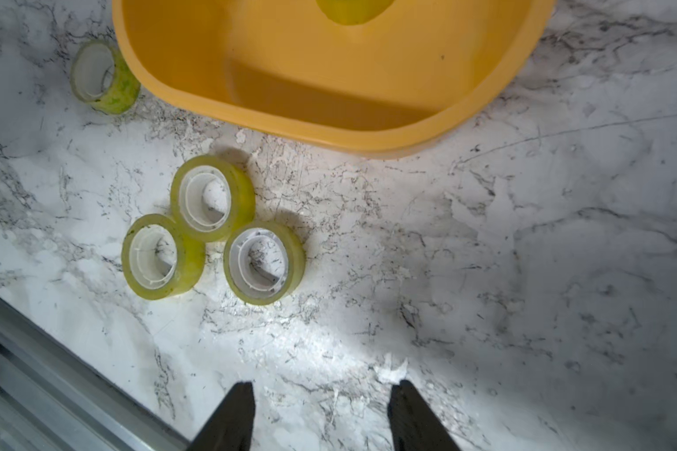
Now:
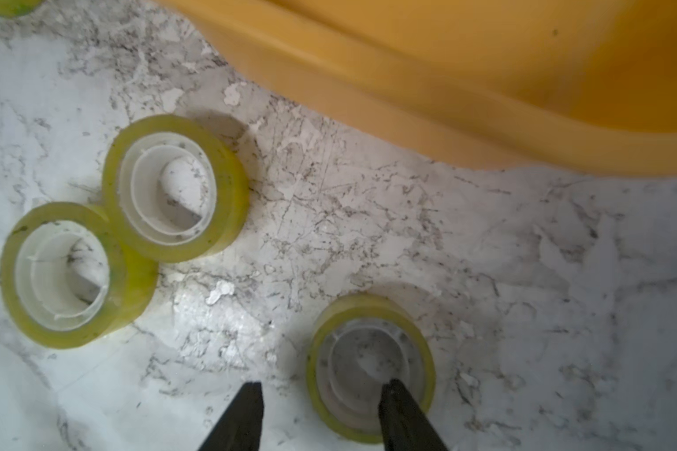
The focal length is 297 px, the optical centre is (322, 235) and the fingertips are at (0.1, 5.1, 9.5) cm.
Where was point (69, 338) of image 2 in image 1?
[158, 293]
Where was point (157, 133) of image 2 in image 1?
[197, 167]
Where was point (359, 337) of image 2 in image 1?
[331, 284]
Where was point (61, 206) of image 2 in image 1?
[150, 216]
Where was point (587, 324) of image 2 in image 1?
[495, 260]
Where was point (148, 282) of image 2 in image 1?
[200, 259]
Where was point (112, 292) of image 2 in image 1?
[178, 263]
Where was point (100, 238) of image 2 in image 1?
[171, 232]
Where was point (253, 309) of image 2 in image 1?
[263, 272]
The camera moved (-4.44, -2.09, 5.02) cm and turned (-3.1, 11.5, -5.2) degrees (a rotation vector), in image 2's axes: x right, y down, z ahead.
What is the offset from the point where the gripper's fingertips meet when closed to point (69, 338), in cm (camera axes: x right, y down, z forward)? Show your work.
Match in image 1: (158, 293)
Lens distortion: small
With the camera's turn undone = (158, 293) rotated by (3.1, -11.5, 5.2) degrees = (66, 264)
Disparity in y = 264 - 338 = -74 px
Pixels from centre = 264 - 235 = 29 px
Depth = (focal length * move down - pixels from centre * move ahead) / disparity = (297 * (-2.09) - 29 * 5.02) / (-74) = (-620.73 - 145.58) / (-74) = -766.31 / (-74) = 10.4 cm
Right of the camera: about -8.9 cm
Down from the camera: about 3.4 cm
From the fingertips = (right, down, depth) - fingertips = (-8.9, 3.4, 10.4) - (0.1, 5.1, 9.5) = (-9.0, -1.7, 0.9) cm
Would closing now pinch that exact spot? no
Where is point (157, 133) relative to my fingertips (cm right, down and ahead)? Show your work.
Match in image 1: (197, 167)
Lens distortion: small
With the camera's turn undone = (197, 167) rotated by (3.1, -11.5, 5.2) degrees = (125, 125)
Disparity in x = 125 - 157 = -32 px
Pixels from centre = 125 - 322 = -197 px
Depth = (focal length * move right - pixels from centre * move ahead) / disparity = (297 * (-4.44) - (-197) * 5.02) / (-32) = (-1318.68 - (-988.94)) / (-32) = -329.74 / (-32) = 10.3 cm
Right of the camera: about -5.8 cm
Down from the camera: about -3.3 cm
From the fingertips = (right, down, depth) - fingertips = (-5.8, -3.3, 10.3) - (0.1, 5.1, 9.5) = (-5.9, -8.4, 0.8) cm
Would closing now pinch that exact spot? no
